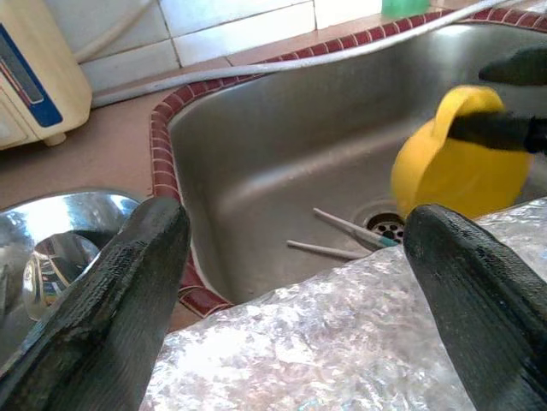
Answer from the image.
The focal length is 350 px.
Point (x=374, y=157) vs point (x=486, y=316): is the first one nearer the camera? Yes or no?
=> no
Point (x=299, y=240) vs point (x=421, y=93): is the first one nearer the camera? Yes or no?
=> yes
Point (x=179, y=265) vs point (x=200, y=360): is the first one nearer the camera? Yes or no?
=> yes
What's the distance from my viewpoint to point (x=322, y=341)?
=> Maybe 111 mm.
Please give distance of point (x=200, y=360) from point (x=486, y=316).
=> Roughly 86 mm.
